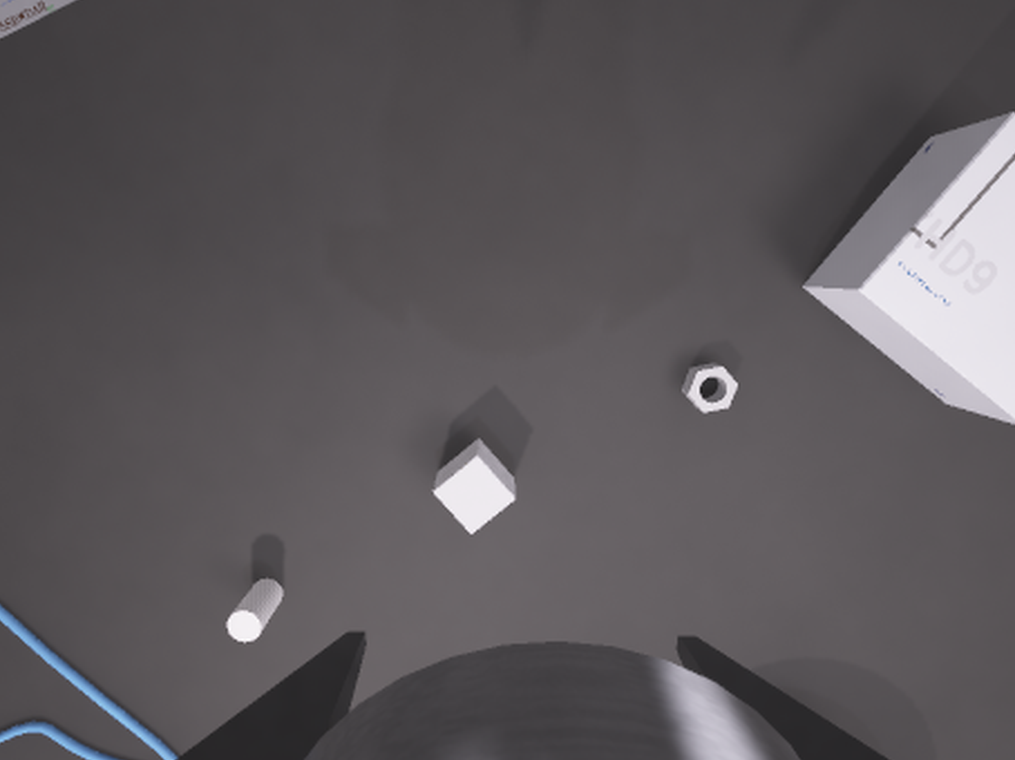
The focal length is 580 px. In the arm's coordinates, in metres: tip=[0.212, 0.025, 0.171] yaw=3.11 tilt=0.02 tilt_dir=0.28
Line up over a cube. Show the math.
Cube: pixel (475, 486)
Spot straight below the gripper: (507, 459)
Error right in the picture ≈ -0.015 m
Error up in the picture ≈ -0.003 m
Picture right, in the arm's axes = (cos(yaw), sin(yaw)) = (cos(3.11), sin(3.11)) = (-1.000, 0.032)
Picture up, in the arm's axes = (-sin(yaw), cos(yaw)) = (-0.032, -1.000)
Move = error right * picture right + error up * picture up = -0.015 * (-1.000, 0.032) + (-0.003) * (-0.032, -1.000) = (0.015, 0.003) m
New position = tip + move = (0.212, 0.025) + (0.015, 0.003) = (0.227, 0.028) m
Length of the move = sqrt(0.015^2 + 0.003^2) = 0.015 m
Lined up already (within 0.02 m)? 0.015 < 0.02, so yes
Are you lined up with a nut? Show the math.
Nut: pixel (718, 396)
Spot straight below the gripper: (507, 459)
Error right in the picture ≈ 0.096 m
Error up in the picture ≈ 0.033 m
Picture right, in the arm's axes = (cos(yaw), sin(yaw)) = (cos(3.11), sin(3.11)) = (-1.000, 0.032)
Picture up, in the arm's axes = (-sin(yaw), cos(yaw)) = (-0.032, -1.000)
Move = error right * picture right + error up * picture up = 0.096 * (-1.000, 0.032) + 0.033 * (-0.032, -1.000) = (-0.097, -0.030) m
New position = tip + move = (0.212, 0.025) + (-0.097, -0.030) = (0.115, -0.005) m
Length of the move = sqrt((-0.097)^2 + (-0.030)^2) = 0.102 m
Lined up (within 0.02 m)? 0.102 >= 0.02, so no
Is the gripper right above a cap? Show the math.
Cap: pixel (255, 611)
Spot straight below the gripper: (507, 459)
Error right in the picture ≈ -0.114 m
Error up in the picture ≈ -0.066 m
Picture right, in the arm's axes = (cos(yaw), sin(yaw)) = (cos(3.11), sin(3.11)) = (-1.000, 0.032)
Picture up, in the arm's axes = (-sin(yaw), cos(yaw)) = (-0.032, -1.000)
Move = error right * picture right + error up * picture up = -0.114 * (-1.000, 0.032) + (-0.066) * (-0.032, -1.000) = (0.116, 0.062) m
New position = tip + move = (0.212, 0.025) + (0.116, 0.062) = (0.328, 0.087) m
Length of the move = sqrt(0.116^2 + 0.062^2) = 0.132 m
Lined up (within 0.02 m)? 0.132 >= 0.02, so no
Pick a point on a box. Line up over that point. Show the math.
Box: pixel (957, 269)
Spot straight below the gripper: (507, 459)
Error right in the picture ≈ 0.167 m
Error up in the picture ≈ 0.091 m
Picture right, in the arm's axes = (cos(yaw), sin(yaw)) = (cos(3.11), sin(3.11)) = (-1.000, 0.032)
Picture up, in the arm's axes = (-sin(yaw), cos(yaw)) = (-0.032, -1.000)
Move = error right * picture right + error up * picture up = 0.167 * (-1.000, 0.032) + 0.091 * (-0.032, -1.000) = (-0.170, -0.086) m
New position = tip + move = (0.212, 0.025) + (-0.170, -0.086) = (0.042, -0.061) m
Length of the move = sqrt((-0.170)^2 + (-0.086)^2) = 0.191 m
Lined up already (within 0.02 m)? 0.191 >= 0.02, so no
